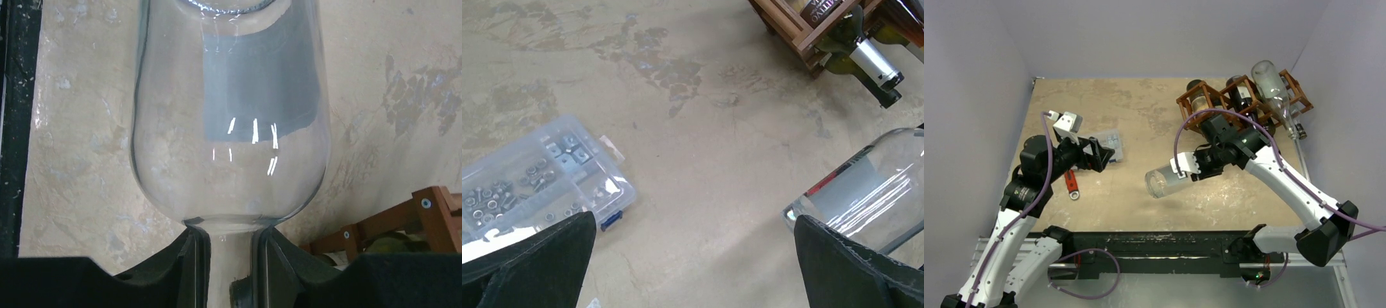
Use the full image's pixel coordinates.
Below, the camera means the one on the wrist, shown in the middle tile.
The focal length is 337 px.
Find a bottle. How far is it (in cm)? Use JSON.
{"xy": [891, 185], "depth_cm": 29.3}
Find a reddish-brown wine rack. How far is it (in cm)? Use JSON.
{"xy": [789, 27], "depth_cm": 39.6}
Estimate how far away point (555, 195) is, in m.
0.393
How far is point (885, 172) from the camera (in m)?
0.298
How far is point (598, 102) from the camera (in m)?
0.469
